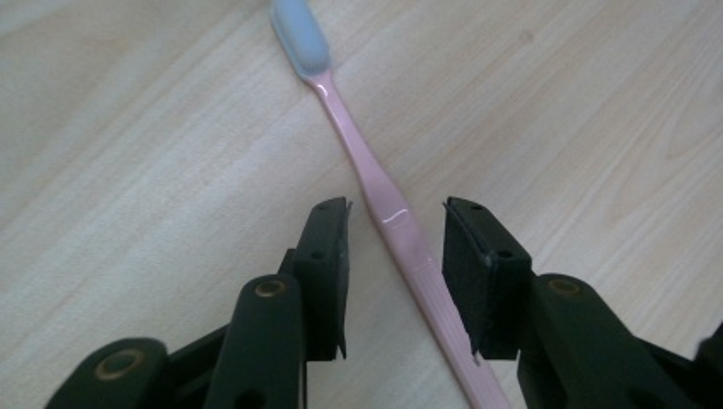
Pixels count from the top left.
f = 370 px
[INFO] spatial distance the toothbrush near (375, 171) to point (519, 89): 67 mm
[INFO] nearer to lens (point (190, 338) / point (519, 89)): Point (190, 338)
[INFO] point (203, 276) camera range: 121 mm
[INFO] sensor-to-toothbrush near (375, 171) distance: 133 mm
[INFO] measured distance point (186, 385) to point (647, 203): 180 mm
[INFO] point (244, 33)-point (647, 203) closer to camera: Point (244, 33)
[INFO] larger camera distance point (123, 295) or point (186, 385): Point (123, 295)
